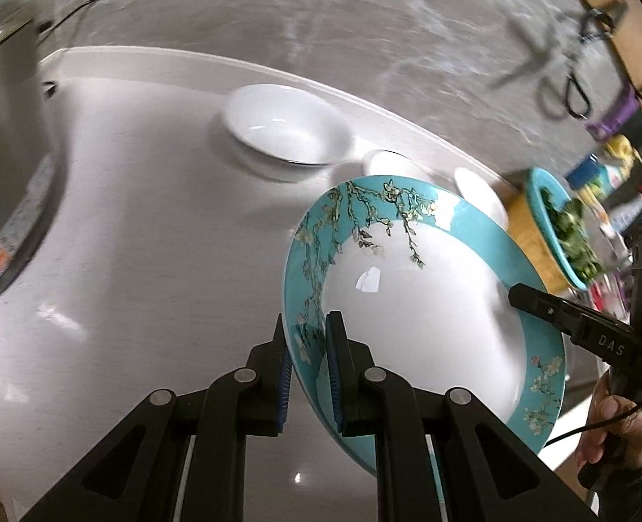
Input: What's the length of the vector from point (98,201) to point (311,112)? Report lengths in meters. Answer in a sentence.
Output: In the real scene, point (98,201) and point (311,112) are separated by 0.317 meters, point to point.
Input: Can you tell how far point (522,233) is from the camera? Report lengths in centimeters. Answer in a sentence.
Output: The depth of point (522,233) is 47.1 centimeters.
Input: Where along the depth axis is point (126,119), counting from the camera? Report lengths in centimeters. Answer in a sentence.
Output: Seen from the camera, point (126,119) lies at a depth of 30.5 centimeters.
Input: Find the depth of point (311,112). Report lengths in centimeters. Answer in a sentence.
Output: From the lens, point (311,112) is about 37.3 centimeters away.
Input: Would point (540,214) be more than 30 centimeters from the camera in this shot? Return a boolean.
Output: true
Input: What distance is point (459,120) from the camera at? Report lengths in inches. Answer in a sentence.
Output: The estimated depth of point (459,120) from the camera is 17.2 inches.
